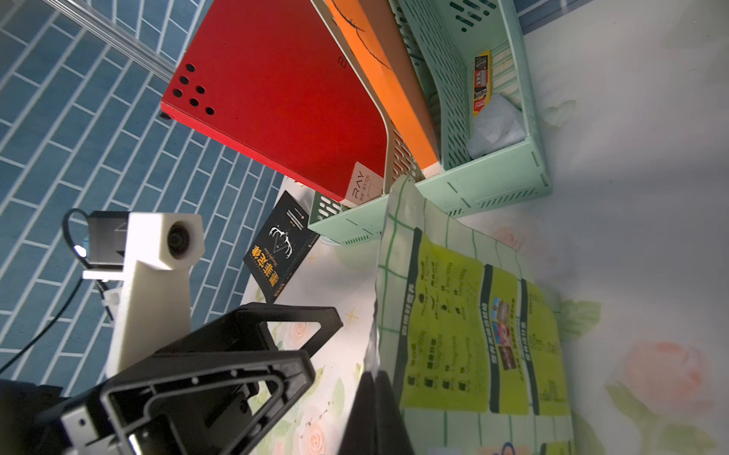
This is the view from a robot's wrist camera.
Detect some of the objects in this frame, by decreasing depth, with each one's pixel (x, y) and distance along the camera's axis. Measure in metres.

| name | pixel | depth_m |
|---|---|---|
| light green plastic basket | [448, 35] | 0.386 |
| red box | [268, 82] | 0.313 |
| orange book | [369, 28] | 0.170 |

